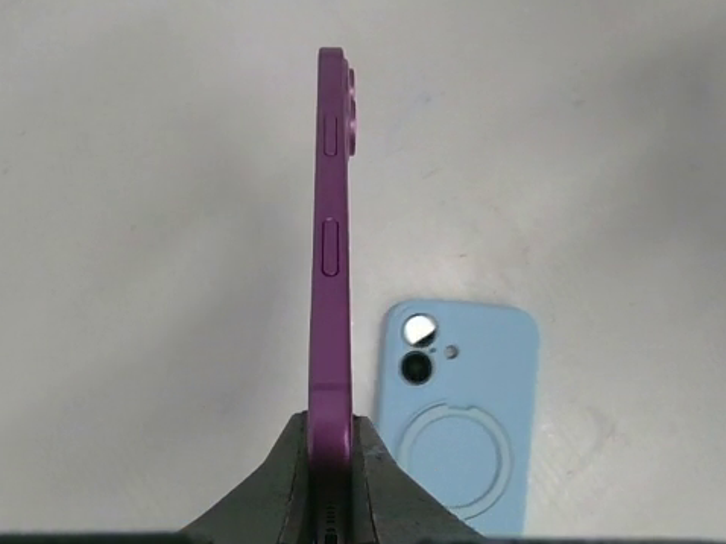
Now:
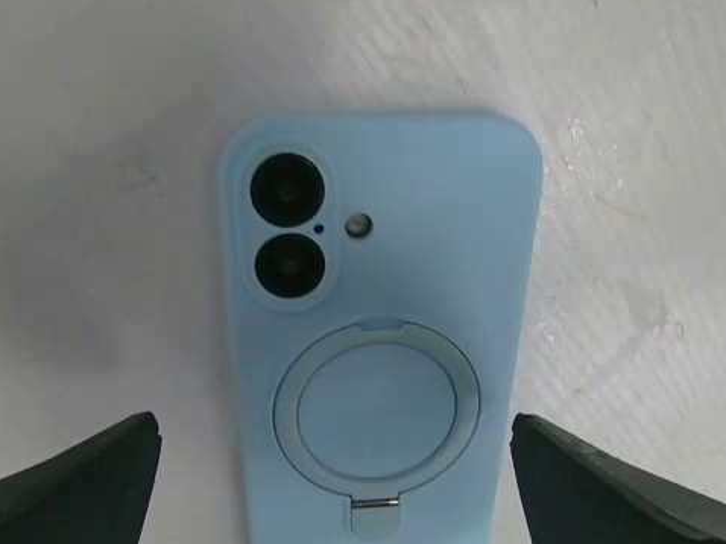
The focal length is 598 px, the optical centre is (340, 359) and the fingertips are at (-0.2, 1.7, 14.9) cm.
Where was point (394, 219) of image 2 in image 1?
[468, 353]
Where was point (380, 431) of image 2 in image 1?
[454, 473]
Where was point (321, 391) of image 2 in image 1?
[425, 440]
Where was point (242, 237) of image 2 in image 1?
[395, 350]
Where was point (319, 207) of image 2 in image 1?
[433, 340]
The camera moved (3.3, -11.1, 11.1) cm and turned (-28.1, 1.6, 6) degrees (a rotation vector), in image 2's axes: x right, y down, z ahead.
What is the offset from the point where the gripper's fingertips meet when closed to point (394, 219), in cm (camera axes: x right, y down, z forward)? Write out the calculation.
In image 1: (468, 353)
Lens distortion: small
Without the rotation = (468, 353) rotated by (28.1, -1.6, -6) degrees = (449, 18)
Disparity in y = 18 − 219 = -201 px
Pixels from centre = 18 − 359 = -341 px
Depth = (focal length × move down − pixels from centre × move ahead) / disparity = (598 × (-11.1) − (-341) × 11.1) / (-201) = (-6637.8 − (-3785.1)) / (-201) = -2852.7 / (-201) = 14.2 cm
Right of the camera = (x − centre x) × depth / focal length = (394 − 340) × 14.2 / 598 = 1.3 cm
Down from the camera = (y − centre y) × depth / focal length = (219 − 359) × 14.2 / 598 = -3.3 cm
Offset = (right, down, depth) − fingertips = (1.3, -3.3, 14.2) − (-0.2, 1.7, 14.9) = (1.5, -5.0, -0.7) cm
Would the fingertips close on that exact spot? no
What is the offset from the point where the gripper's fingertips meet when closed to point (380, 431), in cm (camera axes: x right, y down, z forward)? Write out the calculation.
In image 1: (454, 473)
Lens distortion: small
Without the rotation = (454, 473) rotated by (28.1, -1.6, -6) degrees = (436, 161)
Disparity in y = 161 − 431 = -270 px
Pixels from centre = 161 − 359 = -198 px
Depth = (focal length × move down − pixels from centre × move ahead) / disparity = (598 × (-11.1) − (-198) × 11.1) / (-270) = (-6637.8 − (-2197.8)) / (-270) = -4440 / (-270) = 16.4 cm
Right of the camera = (x − centre x) × depth / focal length = (380 − 340) × 16.4 / 598 = 1.1 cm
Down from the camera = (y − centre y) × depth / focal length = (431 − 359) × 16.4 / 598 = 2.0 cm
Offset = (right, down, depth) − fingertips = (1.1, 2.0, 16.4) − (-0.2, 1.7, 14.9) = (1.3, 0.3, 1.5) cm
Would the fingertips close on that exact spot? maybe
